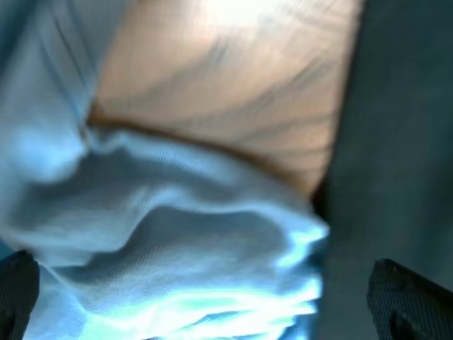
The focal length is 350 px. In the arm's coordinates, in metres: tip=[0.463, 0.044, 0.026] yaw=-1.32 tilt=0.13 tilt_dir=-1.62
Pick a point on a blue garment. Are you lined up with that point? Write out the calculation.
Blue garment: pixel (170, 238)
Spot straight below the gripper: (194, 212)
Error right in the image ≈ -0.010 m
Error up in the image ≈ -0.009 m
Image right, in the arm's axes = (cos(yaw), sin(yaw)) = (cos(-1.32), sin(-1.32)) = (0.248, -0.969)
Image up, in the arm's axes = (-sin(yaw), cos(yaw)) = (0.969, 0.248)
Move = error right × image right + error up × image up = -0.010 × (0.248, -0.969) + (-0.009) × (0.969, 0.248) = (-0.011, 0.007) m
Goal = tip + move = (0.463, 0.044) + (-0.011, 0.007) = (0.452, 0.051) m
Length of the move = √((-0.011)² + 0.007²) = 0.013 m
Lined up (within 0.02 m)? 0.013 < 0.02, so yes
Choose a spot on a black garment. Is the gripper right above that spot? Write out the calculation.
Black garment: pixel (431, 200)
Spot straight below the gripper: (194, 212)
Error right in the image ≈ 0.088 m
Error up in the image ≈ -0.003 m
Image right, in the arm's axes = (cos(yaw), sin(yaw)) = (cos(-1.32), sin(-1.32)) = (0.248, -0.969)
Image up, in the arm's axes = (-sin(yaw), cos(yaw)) = (0.969, 0.248)
Move = error right × image right + error up × image up = 0.088 × (0.248, -0.969) + (-0.003) × (0.969, 0.248) = (0.019, -0.086) m
Goal = tip + move = (0.463, 0.044) + (0.019, -0.086) = (0.482, -0.042) m
Length of the move = √(0.019² + (-0.086)²) = 0.088 m
Lined up (within 0.02 m)? 0.088 ≥ 0.02, so no
